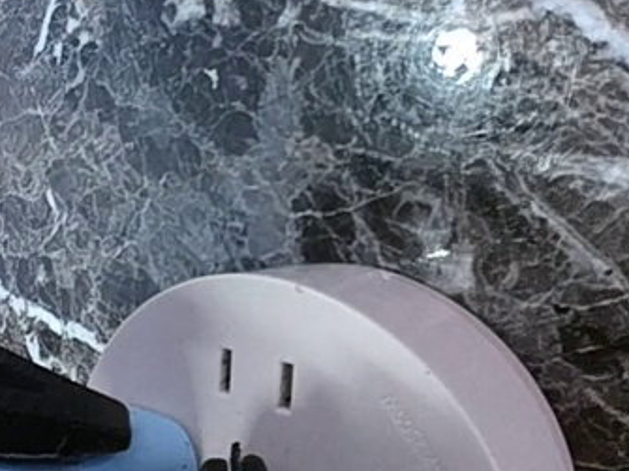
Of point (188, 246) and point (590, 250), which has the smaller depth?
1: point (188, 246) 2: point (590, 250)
2: point (590, 250)

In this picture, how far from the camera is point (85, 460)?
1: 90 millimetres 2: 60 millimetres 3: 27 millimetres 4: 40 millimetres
1: 90 millimetres

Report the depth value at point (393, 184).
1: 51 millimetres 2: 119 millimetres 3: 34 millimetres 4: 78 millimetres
2: 119 millimetres

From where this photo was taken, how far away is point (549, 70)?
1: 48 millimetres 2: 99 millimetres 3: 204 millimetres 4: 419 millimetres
2: 99 millimetres

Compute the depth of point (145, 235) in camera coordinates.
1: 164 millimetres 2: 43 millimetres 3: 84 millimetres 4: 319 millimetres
1: 164 millimetres

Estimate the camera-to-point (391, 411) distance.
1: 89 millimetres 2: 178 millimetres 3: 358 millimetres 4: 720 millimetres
1: 89 millimetres

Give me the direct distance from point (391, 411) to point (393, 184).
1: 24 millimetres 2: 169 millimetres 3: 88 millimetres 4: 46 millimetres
4: 46 millimetres

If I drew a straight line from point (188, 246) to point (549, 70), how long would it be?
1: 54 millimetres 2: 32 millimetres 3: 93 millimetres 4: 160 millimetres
3: 93 millimetres

